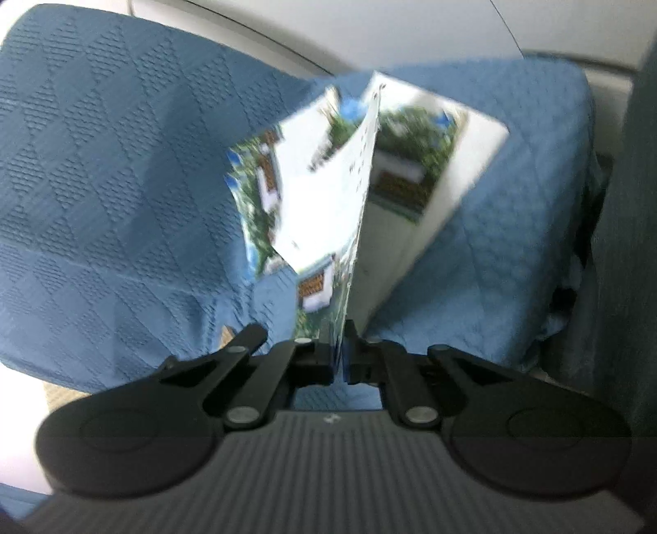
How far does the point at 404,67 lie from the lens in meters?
0.264

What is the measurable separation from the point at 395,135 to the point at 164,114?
0.998ft

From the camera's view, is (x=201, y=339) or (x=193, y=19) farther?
(x=201, y=339)

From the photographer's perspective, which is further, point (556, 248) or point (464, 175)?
point (464, 175)

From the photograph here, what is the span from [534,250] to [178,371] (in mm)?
180

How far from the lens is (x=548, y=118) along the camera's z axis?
14.9cm

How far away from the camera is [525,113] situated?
6.40 inches

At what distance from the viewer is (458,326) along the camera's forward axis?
0.179 m

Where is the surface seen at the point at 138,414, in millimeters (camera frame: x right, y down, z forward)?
(-41, 34, 48)

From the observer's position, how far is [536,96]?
0.512ft

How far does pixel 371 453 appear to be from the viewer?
0.045 meters

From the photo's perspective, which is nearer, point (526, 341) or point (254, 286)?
point (526, 341)

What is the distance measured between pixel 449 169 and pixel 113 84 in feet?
1.361

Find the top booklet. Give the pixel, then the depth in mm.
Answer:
(329, 206), 298 mm

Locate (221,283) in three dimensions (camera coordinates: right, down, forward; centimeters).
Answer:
(-17.4, 4.6, 44.9)

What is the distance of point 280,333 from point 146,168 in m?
0.284

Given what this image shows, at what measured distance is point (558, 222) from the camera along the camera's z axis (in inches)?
5.65

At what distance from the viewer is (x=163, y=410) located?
2.02 inches
